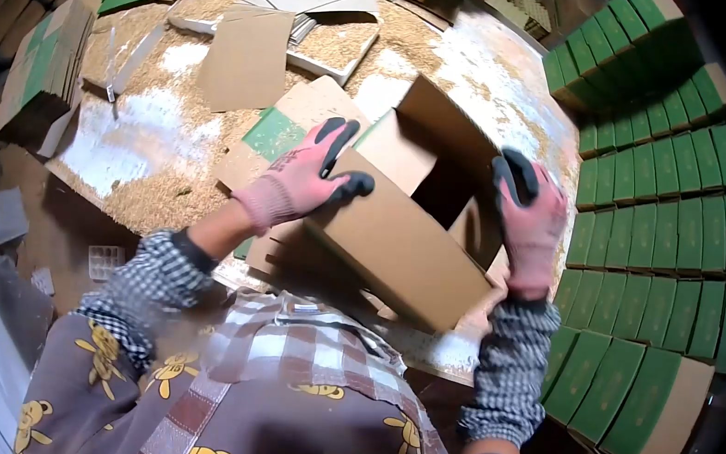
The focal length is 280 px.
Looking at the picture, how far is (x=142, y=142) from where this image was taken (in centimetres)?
50.6

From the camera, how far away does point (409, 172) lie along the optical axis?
1.115ft

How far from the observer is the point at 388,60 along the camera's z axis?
2.144 ft

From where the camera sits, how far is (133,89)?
496 millimetres

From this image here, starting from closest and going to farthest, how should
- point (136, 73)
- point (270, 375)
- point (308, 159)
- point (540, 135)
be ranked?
1. point (270, 375)
2. point (308, 159)
3. point (136, 73)
4. point (540, 135)

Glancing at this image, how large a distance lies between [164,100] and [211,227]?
1.768 ft

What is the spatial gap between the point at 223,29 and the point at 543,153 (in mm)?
950

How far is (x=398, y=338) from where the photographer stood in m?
0.61

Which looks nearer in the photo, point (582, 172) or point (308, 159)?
point (308, 159)

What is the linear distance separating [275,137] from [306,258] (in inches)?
9.61

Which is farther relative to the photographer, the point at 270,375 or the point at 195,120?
the point at 195,120

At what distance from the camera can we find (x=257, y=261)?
510 millimetres

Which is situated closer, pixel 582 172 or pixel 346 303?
pixel 346 303

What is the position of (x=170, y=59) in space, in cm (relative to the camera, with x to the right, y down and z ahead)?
(-49.2, -46.6, 52.7)

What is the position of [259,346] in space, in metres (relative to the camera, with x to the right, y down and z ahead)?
(-0.077, 0.090, 0.190)

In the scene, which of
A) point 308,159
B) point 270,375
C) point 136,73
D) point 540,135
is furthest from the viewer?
point 540,135

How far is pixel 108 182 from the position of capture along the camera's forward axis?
47.9 centimetres

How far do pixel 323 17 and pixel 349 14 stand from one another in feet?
0.22

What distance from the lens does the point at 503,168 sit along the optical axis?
274 millimetres

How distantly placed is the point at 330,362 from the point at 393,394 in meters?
0.06

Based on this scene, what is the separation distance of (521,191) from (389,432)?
9.99 inches

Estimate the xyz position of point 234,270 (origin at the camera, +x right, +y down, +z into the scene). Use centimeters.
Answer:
(-26.7, 9.0, 54.2)

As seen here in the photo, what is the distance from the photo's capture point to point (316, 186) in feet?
0.92
